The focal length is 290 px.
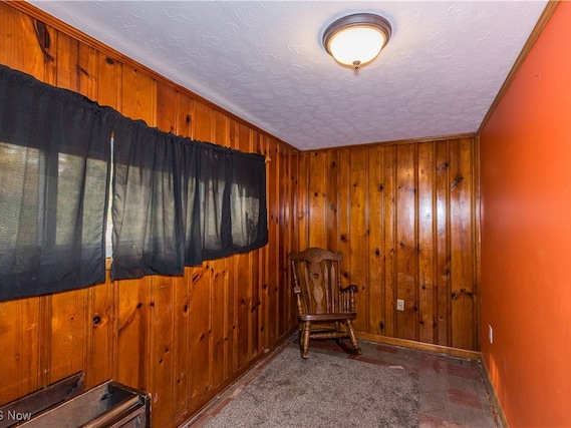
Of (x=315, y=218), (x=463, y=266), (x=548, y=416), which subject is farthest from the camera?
(x=315, y=218)

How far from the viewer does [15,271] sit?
119cm

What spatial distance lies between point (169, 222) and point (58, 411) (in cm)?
102

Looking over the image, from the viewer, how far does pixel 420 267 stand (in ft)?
10.4

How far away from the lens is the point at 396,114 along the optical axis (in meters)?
2.44

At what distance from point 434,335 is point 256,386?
1.97 m

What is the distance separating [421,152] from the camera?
318 cm

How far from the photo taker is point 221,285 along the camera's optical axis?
240 cm

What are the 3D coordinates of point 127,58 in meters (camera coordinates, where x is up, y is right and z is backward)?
(0.87, -0.87, -1.66)

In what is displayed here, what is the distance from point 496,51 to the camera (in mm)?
1493

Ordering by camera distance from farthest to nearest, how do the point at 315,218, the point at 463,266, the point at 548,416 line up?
the point at 315,218
the point at 463,266
the point at 548,416

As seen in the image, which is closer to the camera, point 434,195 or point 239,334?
point 239,334

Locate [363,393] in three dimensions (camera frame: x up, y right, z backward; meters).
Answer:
(-1.45, 0.64, -2.32)

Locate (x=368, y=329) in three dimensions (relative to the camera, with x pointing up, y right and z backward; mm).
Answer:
(-1370, 995, -3408)

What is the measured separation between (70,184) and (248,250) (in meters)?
1.54

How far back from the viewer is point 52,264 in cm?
130

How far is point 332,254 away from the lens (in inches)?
130

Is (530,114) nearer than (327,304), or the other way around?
(530,114)

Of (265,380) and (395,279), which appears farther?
(395,279)

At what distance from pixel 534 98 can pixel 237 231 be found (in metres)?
2.13

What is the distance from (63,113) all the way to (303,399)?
2.40 m

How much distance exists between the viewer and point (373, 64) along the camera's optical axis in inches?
64.9

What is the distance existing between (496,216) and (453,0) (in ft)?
5.46
